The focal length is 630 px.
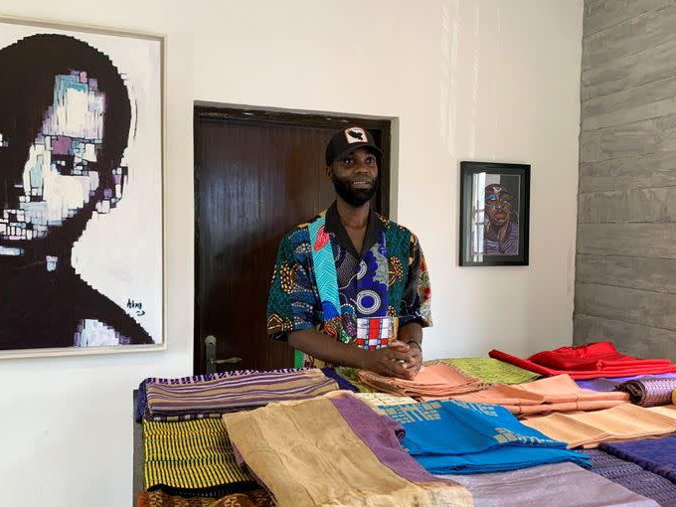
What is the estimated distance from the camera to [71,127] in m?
2.42

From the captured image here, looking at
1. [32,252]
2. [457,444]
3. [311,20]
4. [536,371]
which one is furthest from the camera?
[311,20]

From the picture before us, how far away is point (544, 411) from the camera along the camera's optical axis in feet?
4.81

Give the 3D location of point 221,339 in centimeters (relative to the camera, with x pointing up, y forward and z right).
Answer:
(-40, 290, -54)

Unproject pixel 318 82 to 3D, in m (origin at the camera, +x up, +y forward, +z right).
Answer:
(0.77, 2.86, -0.09)

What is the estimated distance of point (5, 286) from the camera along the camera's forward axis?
2353mm

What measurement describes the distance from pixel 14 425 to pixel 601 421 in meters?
2.15

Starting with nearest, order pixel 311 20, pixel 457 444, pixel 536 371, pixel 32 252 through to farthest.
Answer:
pixel 457 444, pixel 536 371, pixel 32 252, pixel 311 20

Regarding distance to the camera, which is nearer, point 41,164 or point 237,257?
point 41,164

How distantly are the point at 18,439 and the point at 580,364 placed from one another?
6.90 feet

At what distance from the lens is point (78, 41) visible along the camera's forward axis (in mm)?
2423

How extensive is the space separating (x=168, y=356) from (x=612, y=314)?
2.15 meters

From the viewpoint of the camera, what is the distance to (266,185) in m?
2.95

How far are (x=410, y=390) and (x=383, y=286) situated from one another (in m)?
0.56

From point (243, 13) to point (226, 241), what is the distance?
989 mm

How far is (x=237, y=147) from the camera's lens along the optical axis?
2886mm

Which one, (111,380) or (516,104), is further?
(516,104)

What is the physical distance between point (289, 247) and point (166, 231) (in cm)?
82

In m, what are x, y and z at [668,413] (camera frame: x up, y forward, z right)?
(-0.38, 1.50, 0.79)

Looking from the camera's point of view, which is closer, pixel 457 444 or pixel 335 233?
pixel 457 444

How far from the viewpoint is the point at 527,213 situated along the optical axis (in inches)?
129

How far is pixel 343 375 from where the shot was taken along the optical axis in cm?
179

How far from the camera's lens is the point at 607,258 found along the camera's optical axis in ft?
10.5
